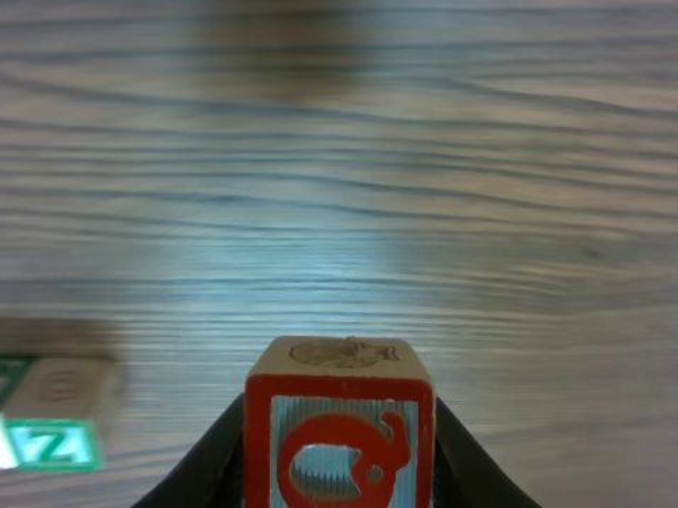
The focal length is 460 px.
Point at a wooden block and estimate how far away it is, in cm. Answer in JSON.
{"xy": [338, 424], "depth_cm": 7.3}
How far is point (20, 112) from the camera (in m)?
0.131
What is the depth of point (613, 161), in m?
0.154
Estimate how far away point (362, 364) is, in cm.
7.9
